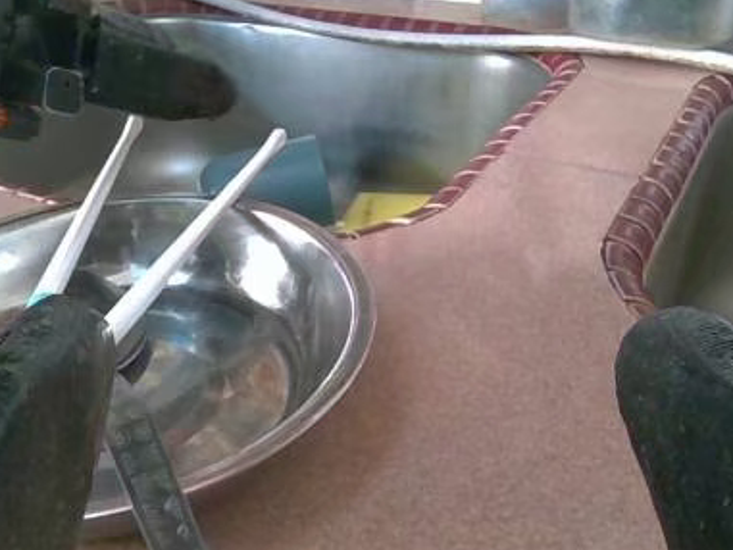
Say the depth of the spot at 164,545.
The camera is 14.6 cm from the spot at 164,545.
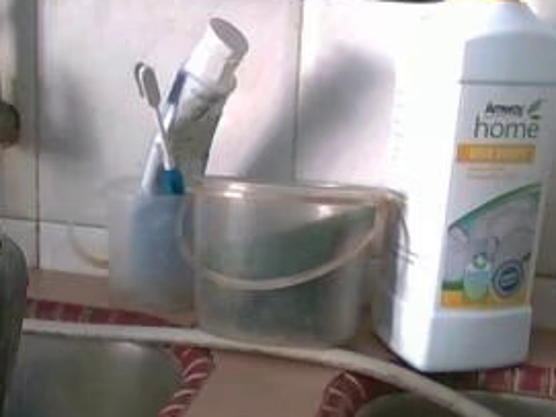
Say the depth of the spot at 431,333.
The camera is 45.5 cm from the spot at 431,333.
